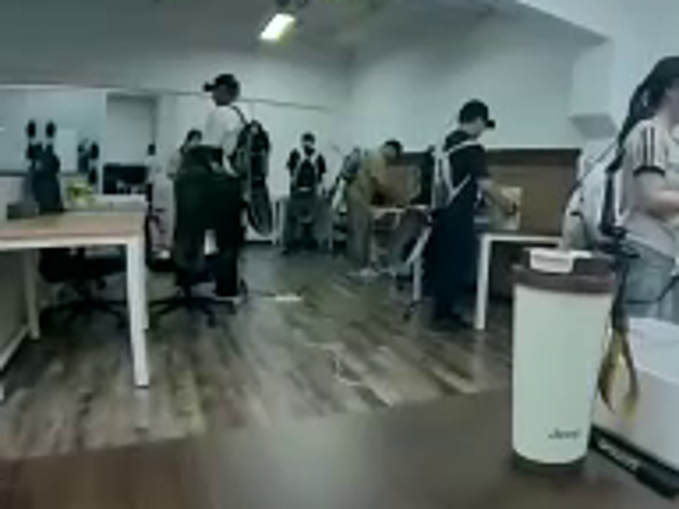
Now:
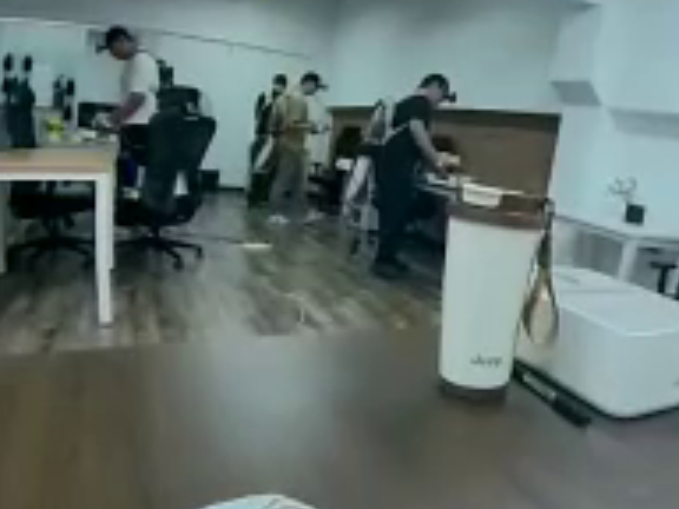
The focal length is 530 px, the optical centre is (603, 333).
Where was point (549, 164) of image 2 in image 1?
[571, 198]
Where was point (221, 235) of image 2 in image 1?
[252, 288]
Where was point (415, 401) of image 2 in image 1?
[488, 480]
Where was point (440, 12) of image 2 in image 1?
[453, 56]
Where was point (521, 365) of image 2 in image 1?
[598, 433]
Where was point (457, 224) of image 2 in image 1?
[522, 286]
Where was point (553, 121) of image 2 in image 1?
[573, 156]
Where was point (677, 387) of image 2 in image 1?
out of view
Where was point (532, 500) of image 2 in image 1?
out of view
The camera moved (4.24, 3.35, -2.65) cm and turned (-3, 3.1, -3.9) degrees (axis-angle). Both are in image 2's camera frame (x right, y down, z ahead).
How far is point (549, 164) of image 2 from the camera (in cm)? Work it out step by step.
Same point in image 1: (571, 198)
Lens distortion: small
Corrected for the turn = (571, 198) rotated by (3, -3.1, 3.9) degrees = (552, 164)
Disparity in x = 552 - 549 = 3 px, too small to triangulate
Estimated depth ~ 372.9 cm
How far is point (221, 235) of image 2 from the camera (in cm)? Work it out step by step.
Same point in image 1: (252, 288)
Lens distortion: too large to triangulate
Estimated depth ~ 381.1 cm
